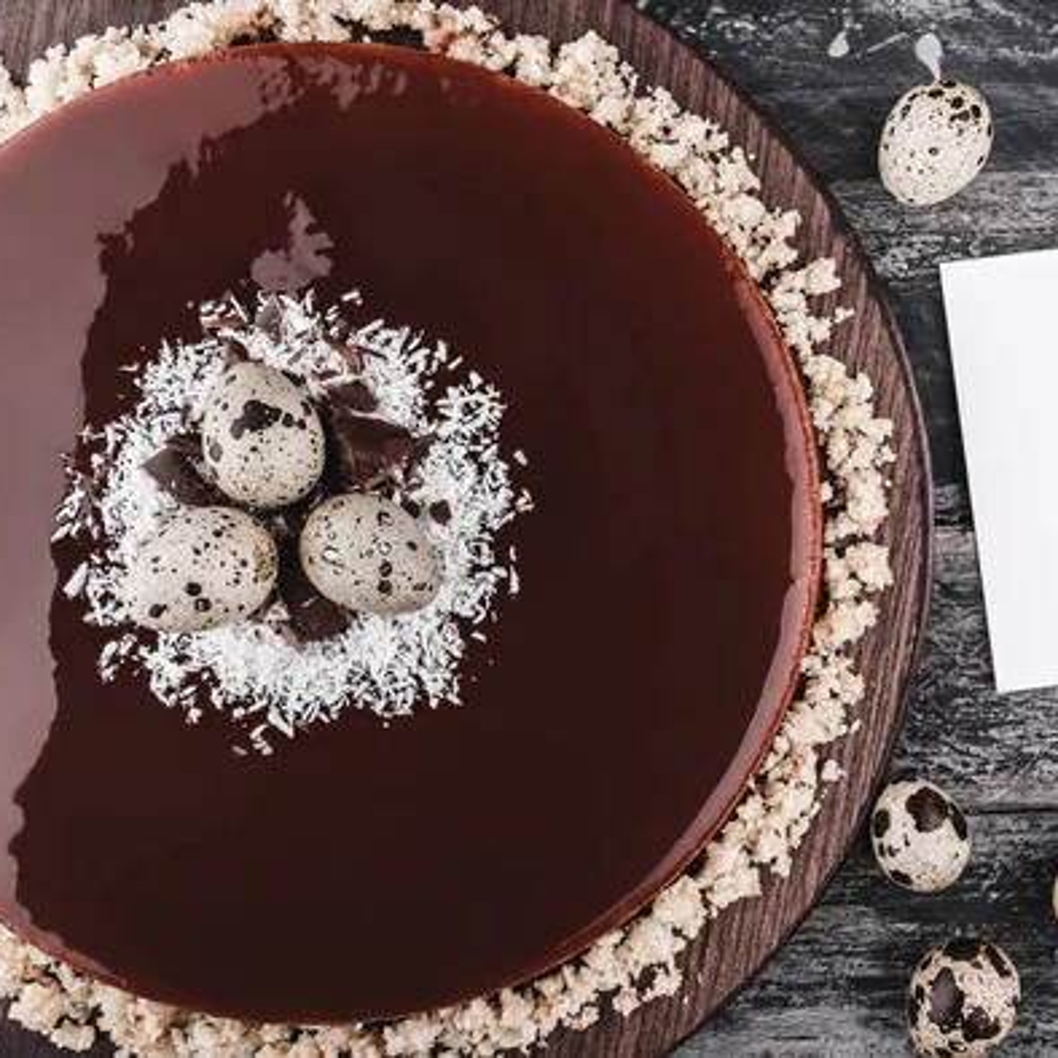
Judging by eye, the chocolate shard at <307, 602> is 47 cm from the camera.
The distance from the camera to the speckled quail egg at <202, 570> comes out to 45 cm.
